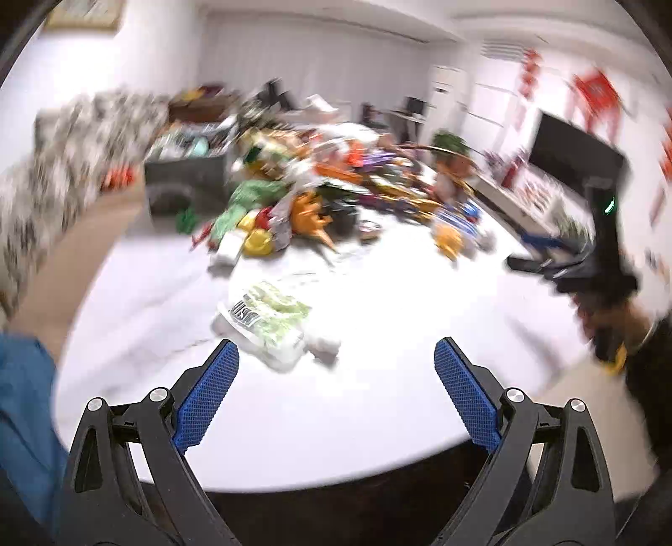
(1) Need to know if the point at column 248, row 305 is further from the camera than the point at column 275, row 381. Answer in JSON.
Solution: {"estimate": true}
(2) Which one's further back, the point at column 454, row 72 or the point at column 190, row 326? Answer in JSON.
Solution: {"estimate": "point at column 454, row 72"}
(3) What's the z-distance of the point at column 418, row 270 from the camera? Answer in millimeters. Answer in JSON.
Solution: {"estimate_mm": 351}
